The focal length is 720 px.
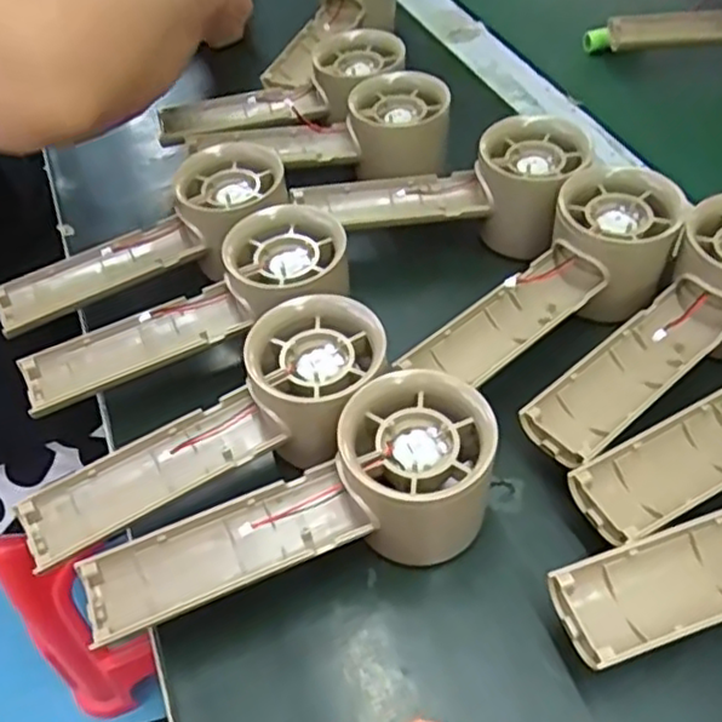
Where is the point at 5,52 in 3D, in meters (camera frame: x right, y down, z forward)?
(-0.137, -0.119, 0.279)

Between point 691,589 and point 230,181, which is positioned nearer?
point 691,589

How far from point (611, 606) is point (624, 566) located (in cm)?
1.5

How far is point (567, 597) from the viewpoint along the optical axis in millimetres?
246

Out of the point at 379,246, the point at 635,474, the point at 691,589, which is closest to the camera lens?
the point at 691,589

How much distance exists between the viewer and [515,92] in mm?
507

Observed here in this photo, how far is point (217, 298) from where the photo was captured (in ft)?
1.144

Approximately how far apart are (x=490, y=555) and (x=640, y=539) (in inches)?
2.34

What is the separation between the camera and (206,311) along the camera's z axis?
1.143ft

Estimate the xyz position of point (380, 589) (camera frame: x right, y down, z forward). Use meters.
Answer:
(0.008, 0.089, 0.282)

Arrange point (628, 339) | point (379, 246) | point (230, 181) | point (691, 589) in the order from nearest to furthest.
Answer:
point (691, 589) < point (628, 339) < point (230, 181) < point (379, 246)

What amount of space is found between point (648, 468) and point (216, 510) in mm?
168

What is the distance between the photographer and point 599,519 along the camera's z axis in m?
0.270

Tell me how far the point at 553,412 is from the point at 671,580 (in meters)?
0.078

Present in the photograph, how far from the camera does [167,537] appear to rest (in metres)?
0.269

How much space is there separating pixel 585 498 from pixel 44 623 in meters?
0.714

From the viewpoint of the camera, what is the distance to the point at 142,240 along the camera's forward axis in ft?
1.240

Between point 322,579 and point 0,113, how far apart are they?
23.6cm

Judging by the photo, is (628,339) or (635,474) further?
(628,339)

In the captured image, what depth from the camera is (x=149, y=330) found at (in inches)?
13.48

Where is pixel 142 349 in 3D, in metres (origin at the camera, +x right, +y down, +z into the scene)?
(-0.105, -0.006, 0.345)

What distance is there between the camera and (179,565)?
26.7 cm
